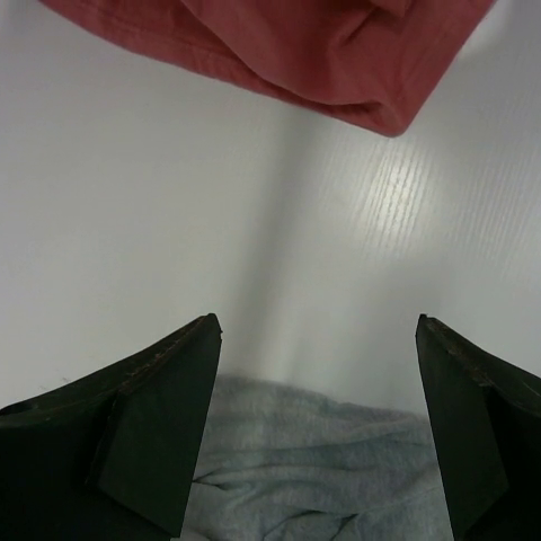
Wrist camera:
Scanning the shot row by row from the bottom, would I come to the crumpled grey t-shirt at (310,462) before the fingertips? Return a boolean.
True

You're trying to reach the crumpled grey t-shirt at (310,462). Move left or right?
Left!

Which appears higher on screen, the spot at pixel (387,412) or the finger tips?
The finger tips

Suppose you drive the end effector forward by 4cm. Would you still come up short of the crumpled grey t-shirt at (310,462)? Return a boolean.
false

